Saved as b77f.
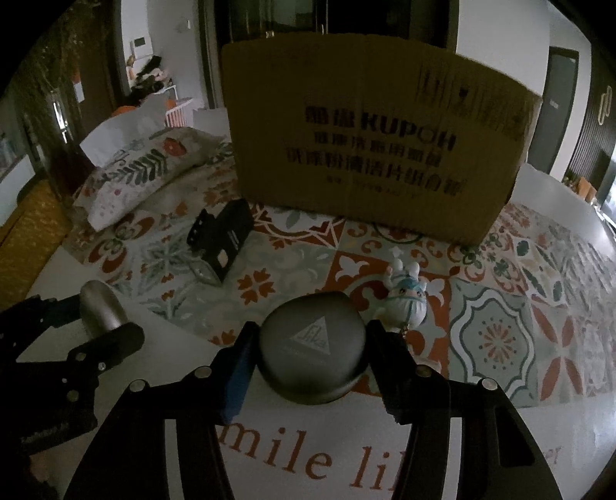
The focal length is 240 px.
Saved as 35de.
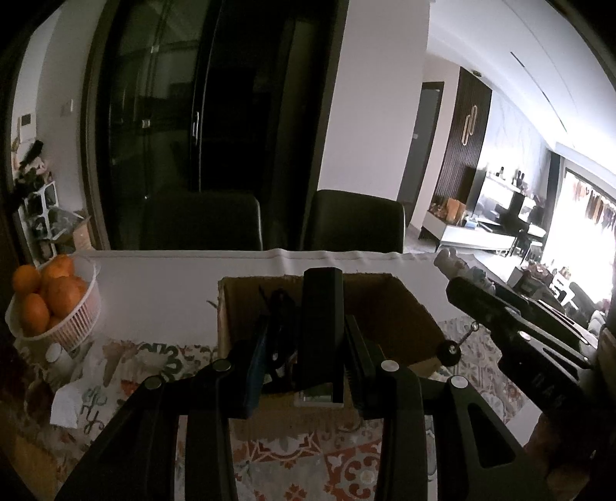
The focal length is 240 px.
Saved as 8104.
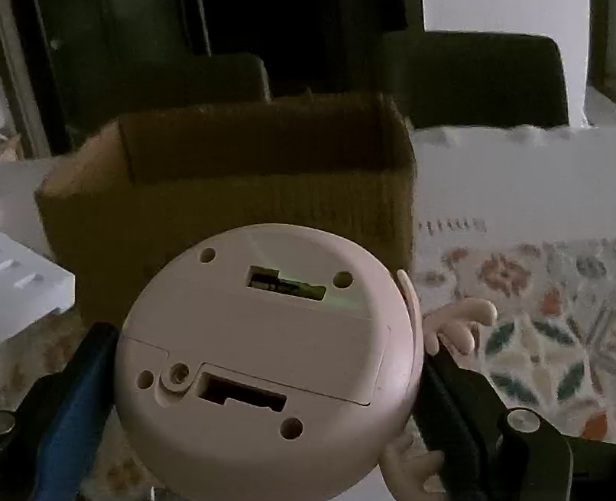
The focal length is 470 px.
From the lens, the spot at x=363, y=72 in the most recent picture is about 1.572 m away.
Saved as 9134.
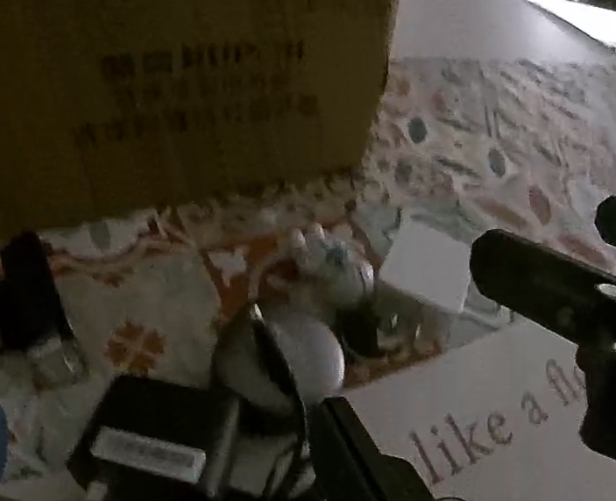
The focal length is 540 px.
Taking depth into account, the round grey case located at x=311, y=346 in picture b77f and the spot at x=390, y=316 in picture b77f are 0.056 m apart.
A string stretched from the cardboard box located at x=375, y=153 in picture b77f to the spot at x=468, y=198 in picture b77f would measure 0.078 m.
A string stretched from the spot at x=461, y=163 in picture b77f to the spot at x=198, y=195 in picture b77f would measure 0.256 m.
